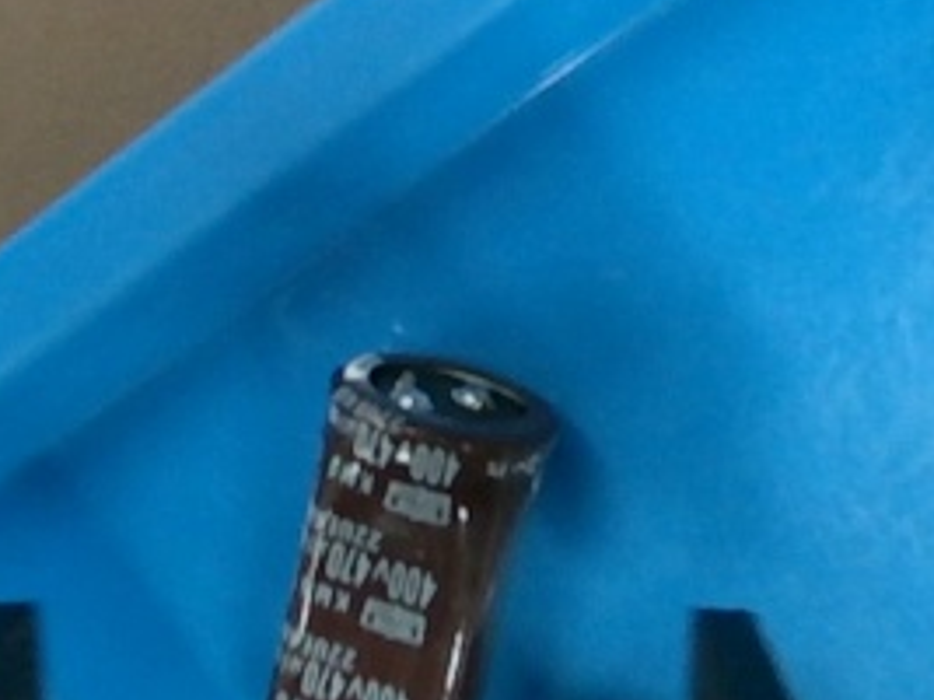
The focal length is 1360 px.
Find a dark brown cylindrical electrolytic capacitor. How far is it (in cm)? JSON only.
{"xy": [432, 453], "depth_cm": 16.0}
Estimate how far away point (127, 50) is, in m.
0.193
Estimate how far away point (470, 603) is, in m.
0.163
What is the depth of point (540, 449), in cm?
16.4
